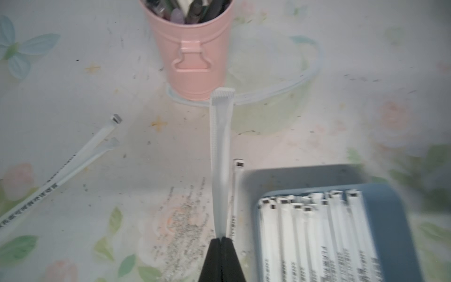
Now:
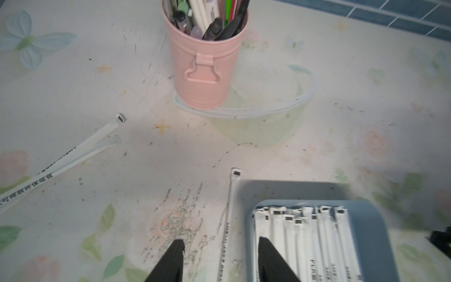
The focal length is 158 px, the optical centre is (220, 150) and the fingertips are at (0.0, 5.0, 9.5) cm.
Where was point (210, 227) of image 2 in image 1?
[216, 222]
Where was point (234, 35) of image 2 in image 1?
[221, 13]
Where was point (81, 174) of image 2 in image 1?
[85, 180]
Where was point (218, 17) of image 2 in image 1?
out of view
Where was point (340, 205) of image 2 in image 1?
[353, 188]
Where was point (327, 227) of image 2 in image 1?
[339, 212]
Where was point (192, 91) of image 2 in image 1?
[184, 82]
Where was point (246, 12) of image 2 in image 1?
out of view
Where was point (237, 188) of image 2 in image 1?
[241, 180]
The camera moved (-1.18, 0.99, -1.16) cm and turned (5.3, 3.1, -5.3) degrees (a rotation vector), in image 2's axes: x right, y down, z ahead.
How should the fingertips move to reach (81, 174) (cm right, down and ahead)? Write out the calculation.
In image 1: (85, 180)
Lens distortion: small
Without the rotation = (85, 180) rotated by (-5.3, -3.1, 5.3) degrees = (64, 183)
Shift in x = 64 - 81 = -17 px
Pixels from centre = 64 - 220 = -156 px
Depth = (focal length · move right - pixels from centre · move ahead) / shift = (158 · (-1.18) - (-156) · (-1.16)) / (-17) = (-186.44 - 180.96) / (-17) = -367.4 / (-17) = 21.6 cm
Right of the camera ≈ -18.9 cm
Down from the camera ≈ 2.9 cm
Offset = (right, down, depth) - fingertips = (-18.9, 2.9, 21.6) - (0.0, 5.0, 9.5) = (-18.9, -2.1, 12.1) cm
Between the fingers? no
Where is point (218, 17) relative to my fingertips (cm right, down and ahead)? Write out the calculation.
In image 1: out of view, so can't triangulate
Depth ≈ 17.4 cm
Right of the camera ≈ -0.2 cm
Down from the camera ≈ -13.8 cm
Offset = (right, down, depth) - fingertips = (-0.2, -13.8, 17.4) - (0.0, 5.0, 9.5) = (-0.2, -18.8, 7.9) cm
Between the fingers? no
